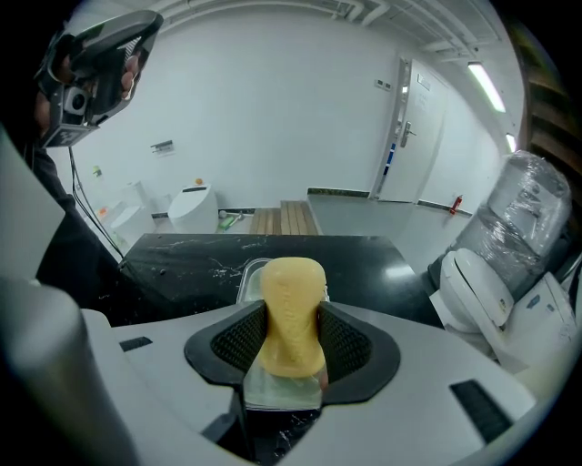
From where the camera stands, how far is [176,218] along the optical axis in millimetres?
1033

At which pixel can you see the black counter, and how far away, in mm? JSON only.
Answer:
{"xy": [173, 256], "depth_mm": 180}

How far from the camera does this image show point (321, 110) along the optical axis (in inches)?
44.54

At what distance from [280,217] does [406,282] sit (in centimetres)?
158.8

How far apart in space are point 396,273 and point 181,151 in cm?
212.5

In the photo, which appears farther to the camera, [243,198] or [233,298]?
[243,198]

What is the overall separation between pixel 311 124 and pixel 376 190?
1244 mm

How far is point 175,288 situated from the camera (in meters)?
0.144

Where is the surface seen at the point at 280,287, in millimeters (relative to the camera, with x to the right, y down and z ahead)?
(-8, 36, 91)

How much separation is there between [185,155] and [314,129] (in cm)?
154.9

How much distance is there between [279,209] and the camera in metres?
1.830

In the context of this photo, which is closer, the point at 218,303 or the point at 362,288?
the point at 218,303

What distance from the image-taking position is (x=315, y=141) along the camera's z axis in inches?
53.13

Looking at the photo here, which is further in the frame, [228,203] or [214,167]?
[228,203]

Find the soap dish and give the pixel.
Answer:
(245, 273)

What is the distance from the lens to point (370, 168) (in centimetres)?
155.2

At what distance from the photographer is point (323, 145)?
4.510 ft

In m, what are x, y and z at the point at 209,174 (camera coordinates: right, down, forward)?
(-1.024, -0.753, 1.486)

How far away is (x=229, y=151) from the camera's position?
1352mm
